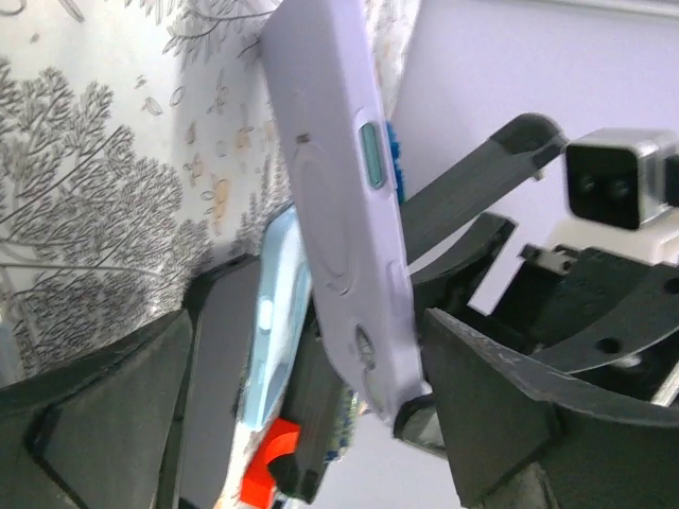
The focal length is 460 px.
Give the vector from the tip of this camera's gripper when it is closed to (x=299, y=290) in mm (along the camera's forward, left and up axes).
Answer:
(176, 17, -5)

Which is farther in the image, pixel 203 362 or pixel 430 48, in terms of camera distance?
pixel 430 48

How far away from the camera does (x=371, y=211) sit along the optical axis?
13.5 cm

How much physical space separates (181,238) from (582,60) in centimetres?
72.8

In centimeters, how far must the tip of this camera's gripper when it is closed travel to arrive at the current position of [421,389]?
4.7

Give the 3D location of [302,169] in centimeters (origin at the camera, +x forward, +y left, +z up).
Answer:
(16.9, 1.4, 3.2)

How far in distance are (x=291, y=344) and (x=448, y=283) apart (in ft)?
0.48

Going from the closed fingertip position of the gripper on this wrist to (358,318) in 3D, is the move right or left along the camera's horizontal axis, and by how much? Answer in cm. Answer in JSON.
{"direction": "right", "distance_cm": 1.8}

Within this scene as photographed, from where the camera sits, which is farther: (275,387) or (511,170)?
(511,170)

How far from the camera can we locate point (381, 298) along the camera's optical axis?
14.4 centimetres

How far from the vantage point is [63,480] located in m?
0.07

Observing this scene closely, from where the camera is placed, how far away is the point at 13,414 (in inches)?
2.41

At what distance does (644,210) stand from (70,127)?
22.6 centimetres

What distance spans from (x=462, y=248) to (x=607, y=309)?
0.08 m

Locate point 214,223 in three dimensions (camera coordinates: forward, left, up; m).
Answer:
(0.182, 0.051, 0.013)

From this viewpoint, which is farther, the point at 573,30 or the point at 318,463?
the point at 573,30

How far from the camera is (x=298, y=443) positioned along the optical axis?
42.2 centimetres

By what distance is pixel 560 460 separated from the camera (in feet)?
0.22

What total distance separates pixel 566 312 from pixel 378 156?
130 millimetres

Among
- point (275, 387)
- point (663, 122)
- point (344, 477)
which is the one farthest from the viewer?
point (344, 477)

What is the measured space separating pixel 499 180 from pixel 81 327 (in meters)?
0.36

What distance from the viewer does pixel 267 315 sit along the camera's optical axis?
0.26m

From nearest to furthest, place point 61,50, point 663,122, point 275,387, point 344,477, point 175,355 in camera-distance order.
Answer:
point 61,50 < point 175,355 < point 275,387 < point 663,122 < point 344,477

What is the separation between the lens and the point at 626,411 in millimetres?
66

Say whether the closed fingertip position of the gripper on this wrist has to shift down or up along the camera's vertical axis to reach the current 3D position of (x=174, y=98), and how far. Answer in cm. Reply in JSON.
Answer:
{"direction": "up", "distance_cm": 6.7}

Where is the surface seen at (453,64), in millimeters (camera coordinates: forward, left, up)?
(721, -175, 295)

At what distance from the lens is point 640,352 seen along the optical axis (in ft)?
0.53
